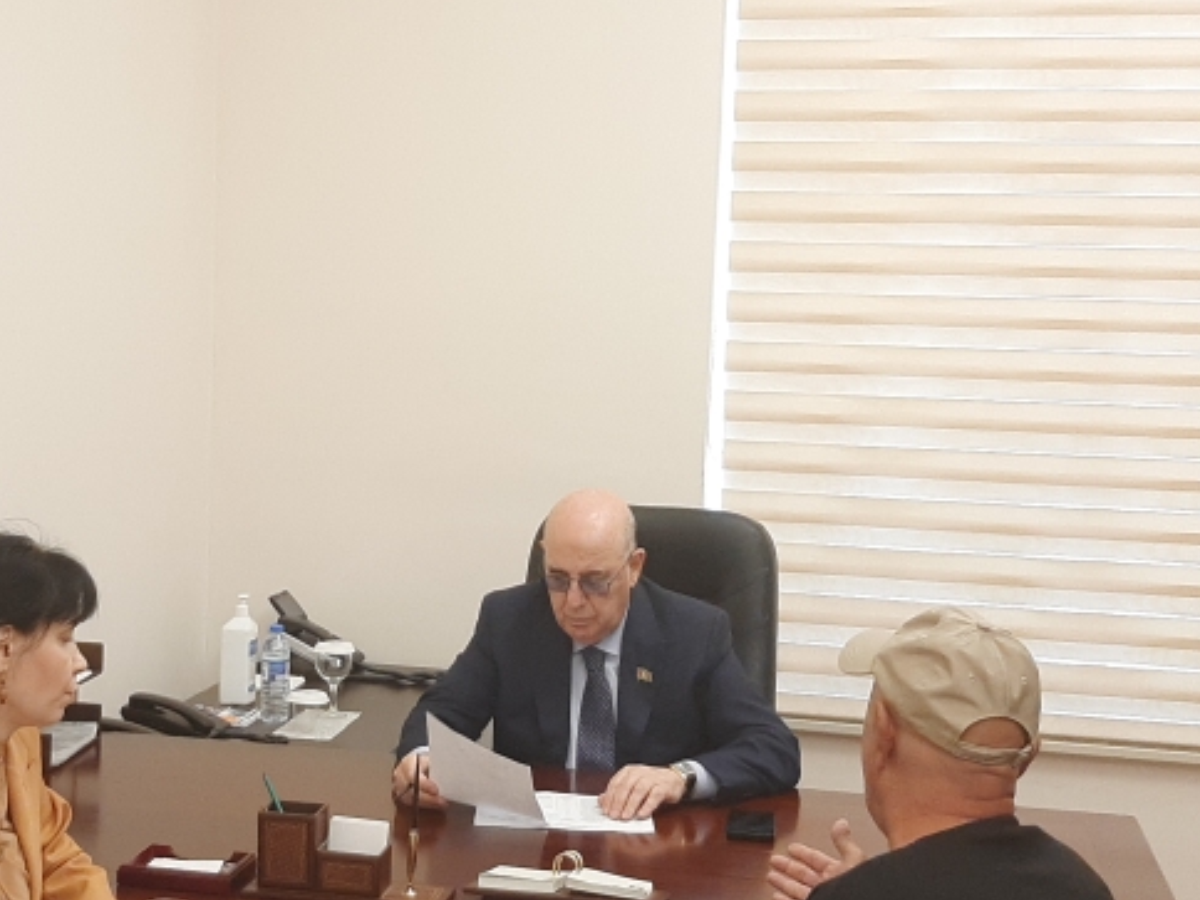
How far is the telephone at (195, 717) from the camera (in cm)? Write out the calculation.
Edge pixels: (124, 706), (287, 740)
Actual size across the line of sight ≈ 34.1 cm
Size in the image = √((287 − 124)² + (740 − 706)²) = 167 px
Focal length ≈ 1880 px
Depth = focal length × actual size / size in the image = 1880 × 34.1 / 167 = 383.9 cm
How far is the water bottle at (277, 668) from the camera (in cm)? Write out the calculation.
Edge pixels: (273, 622), (275, 726)
Actual size across the line of sight ≈ 21.7 cm
Size in the image = √((275 − 273)² + (726 − 622)²) = 104 px
Depth = focal length × actual size / size in the image = 1880 × 21.7 / 104 = 392.3 cm
